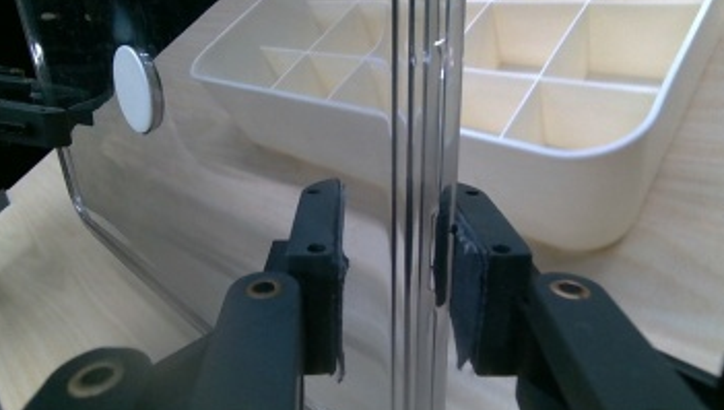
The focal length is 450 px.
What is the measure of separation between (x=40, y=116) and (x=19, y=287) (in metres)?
0.202

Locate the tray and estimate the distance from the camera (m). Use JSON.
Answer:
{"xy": [551, 190], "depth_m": 0.174}

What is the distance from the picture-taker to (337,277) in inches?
3.01

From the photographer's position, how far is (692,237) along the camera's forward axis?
19.6 cm

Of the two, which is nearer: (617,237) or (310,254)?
(310,254)

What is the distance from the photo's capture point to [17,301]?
0.360 meters

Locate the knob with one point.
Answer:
(135, 87)

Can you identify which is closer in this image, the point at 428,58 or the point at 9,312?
the point at 428,58

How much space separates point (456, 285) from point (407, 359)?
2.1 centimetres

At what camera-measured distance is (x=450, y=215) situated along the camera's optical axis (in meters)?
0.089

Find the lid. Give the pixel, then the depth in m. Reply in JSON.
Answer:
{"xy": [423, 97], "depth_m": 0.078}

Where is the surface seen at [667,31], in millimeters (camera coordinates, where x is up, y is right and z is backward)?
(88, 155, -227)

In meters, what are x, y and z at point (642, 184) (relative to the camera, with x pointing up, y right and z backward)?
(0.008, 0.112, -0.181)

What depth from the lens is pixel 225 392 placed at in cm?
5.2

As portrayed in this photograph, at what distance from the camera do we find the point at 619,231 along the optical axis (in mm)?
196

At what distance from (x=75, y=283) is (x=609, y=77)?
0.402 meters

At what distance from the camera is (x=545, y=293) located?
0.071 m

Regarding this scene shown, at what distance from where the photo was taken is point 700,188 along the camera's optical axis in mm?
207

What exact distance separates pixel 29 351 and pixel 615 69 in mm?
430

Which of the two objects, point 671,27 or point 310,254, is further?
point 671,27
